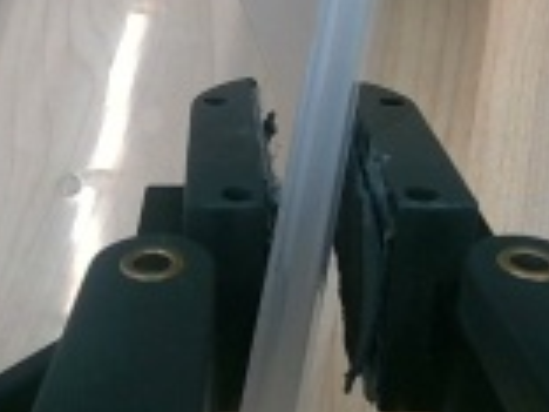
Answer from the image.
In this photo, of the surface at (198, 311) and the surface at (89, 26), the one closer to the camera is the surface at (198, 311).
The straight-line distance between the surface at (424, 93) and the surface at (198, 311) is 13 cm.
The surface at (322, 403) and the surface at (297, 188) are 9 cm apart.
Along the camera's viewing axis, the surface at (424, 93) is 18 cm out.
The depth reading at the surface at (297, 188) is 9 cm.
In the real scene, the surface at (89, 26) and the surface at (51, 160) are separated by 4 cm, point to point.
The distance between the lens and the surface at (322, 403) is 17 cm.
